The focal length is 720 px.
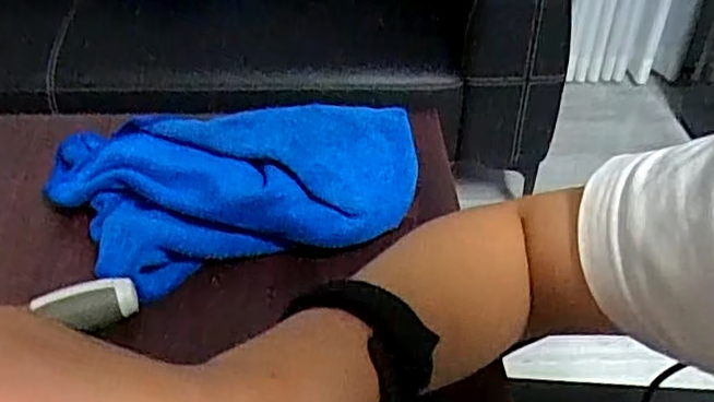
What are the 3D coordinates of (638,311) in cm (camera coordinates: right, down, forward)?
(12.2, 4.8, 31.0)

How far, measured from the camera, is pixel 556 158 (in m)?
2.13

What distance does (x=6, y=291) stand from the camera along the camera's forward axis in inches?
18.02

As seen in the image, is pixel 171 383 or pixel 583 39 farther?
pixel 583 39

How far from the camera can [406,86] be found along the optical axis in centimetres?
141.5

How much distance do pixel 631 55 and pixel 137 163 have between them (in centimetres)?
225.3

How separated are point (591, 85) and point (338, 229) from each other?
2.14 meters

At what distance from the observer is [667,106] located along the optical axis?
2.42 meters

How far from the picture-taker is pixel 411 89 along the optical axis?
1.43 metres

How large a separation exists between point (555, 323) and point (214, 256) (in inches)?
8.38

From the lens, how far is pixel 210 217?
455mm

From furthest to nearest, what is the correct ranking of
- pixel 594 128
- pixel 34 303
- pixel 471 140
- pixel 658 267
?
pixel 594 128, pixel 471 140, pixel 34 303, pixel 658 267

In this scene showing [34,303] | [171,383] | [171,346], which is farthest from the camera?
[171,346]

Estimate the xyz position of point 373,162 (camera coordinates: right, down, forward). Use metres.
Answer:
(0.011, -0.026, 0.478)

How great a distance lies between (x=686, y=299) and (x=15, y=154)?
478 mm

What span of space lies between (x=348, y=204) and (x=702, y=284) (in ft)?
0.76

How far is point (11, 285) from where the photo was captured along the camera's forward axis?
1.515ft

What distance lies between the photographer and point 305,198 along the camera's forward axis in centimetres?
46.0

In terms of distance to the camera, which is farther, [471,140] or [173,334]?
[471,140]

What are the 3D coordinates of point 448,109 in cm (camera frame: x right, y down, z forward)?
(18.7, -18.7, 146.7)

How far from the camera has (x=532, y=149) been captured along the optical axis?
166.6 cm

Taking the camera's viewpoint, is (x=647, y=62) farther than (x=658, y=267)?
Yes

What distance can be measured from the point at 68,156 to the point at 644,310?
1.287ft
